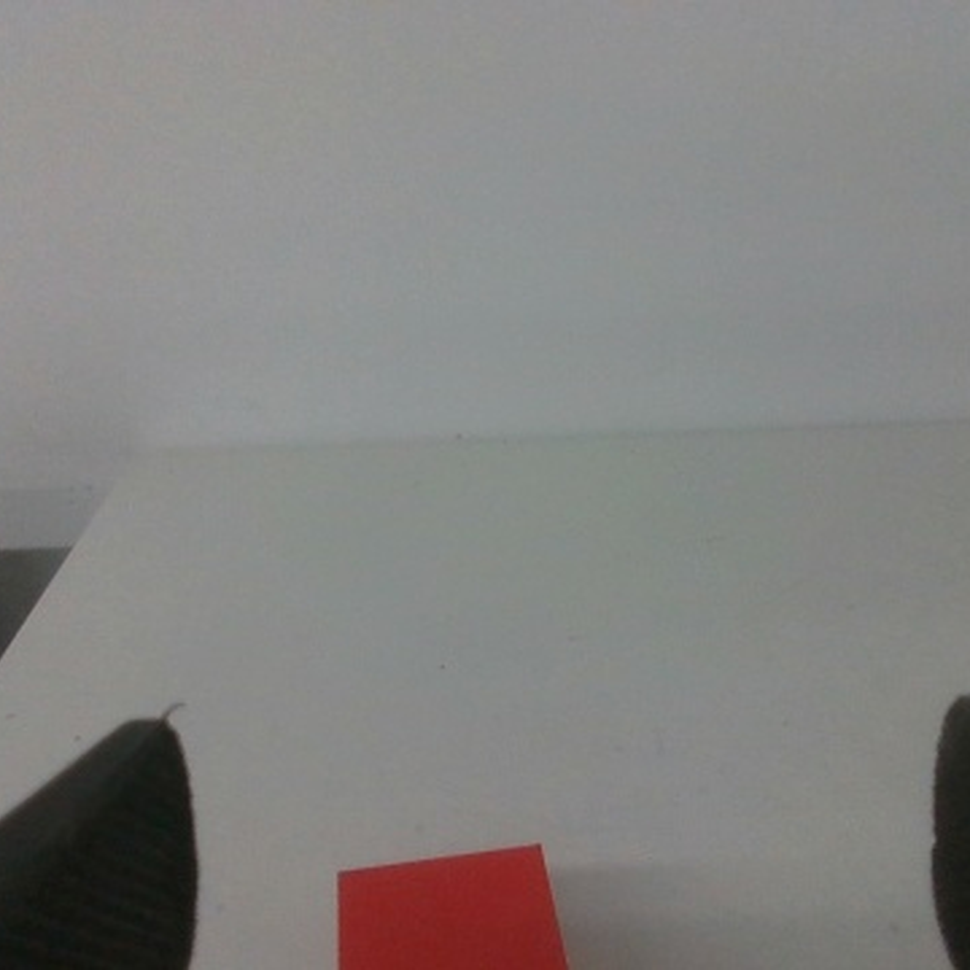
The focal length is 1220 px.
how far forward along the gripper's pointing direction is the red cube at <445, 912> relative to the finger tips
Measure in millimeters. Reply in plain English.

The forward distance from the fingertips along the gripper's pointing direction to the red cube at <445, 912> is 123 millimeters.

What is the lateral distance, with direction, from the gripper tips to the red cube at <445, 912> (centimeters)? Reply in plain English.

Laterally, the red cube at <445, 912> lies away from the gripper tips by 2.2 centimeters to the left.

